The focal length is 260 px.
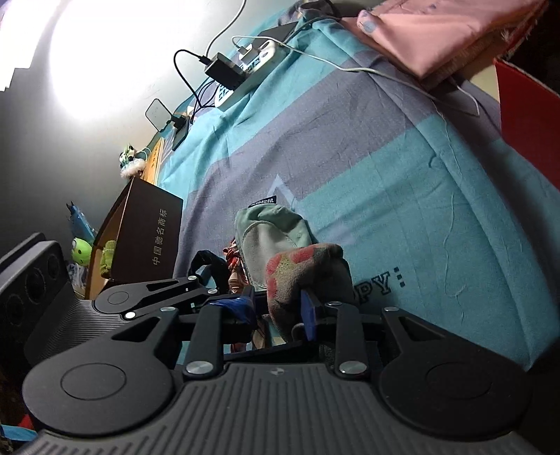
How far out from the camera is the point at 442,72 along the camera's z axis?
0.914 feet

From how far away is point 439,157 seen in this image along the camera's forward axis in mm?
171

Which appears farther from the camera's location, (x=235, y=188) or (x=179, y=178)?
(x=179, y=178)

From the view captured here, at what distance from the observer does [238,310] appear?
3.89 inches

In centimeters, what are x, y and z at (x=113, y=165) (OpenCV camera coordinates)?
(-61.1, -23.2, 80.2)

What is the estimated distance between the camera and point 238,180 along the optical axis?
0.35 meters

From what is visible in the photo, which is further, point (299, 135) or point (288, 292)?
point (299, 135)

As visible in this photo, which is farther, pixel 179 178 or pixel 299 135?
pixel 179 178

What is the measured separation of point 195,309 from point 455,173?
211mm

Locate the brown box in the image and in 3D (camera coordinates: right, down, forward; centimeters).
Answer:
(139, 245), at (-21.6, 2.7, 36.3)

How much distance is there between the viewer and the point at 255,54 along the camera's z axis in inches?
16.02

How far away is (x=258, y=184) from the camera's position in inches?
12.51

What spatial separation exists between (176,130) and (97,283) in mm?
487

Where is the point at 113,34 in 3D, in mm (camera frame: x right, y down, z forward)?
(-447, -522, 445)

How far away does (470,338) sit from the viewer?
118 millimetres

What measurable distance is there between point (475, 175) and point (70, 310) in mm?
299

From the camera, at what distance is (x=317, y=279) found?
0.449 ft

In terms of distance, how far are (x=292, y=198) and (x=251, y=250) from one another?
2.92 inches
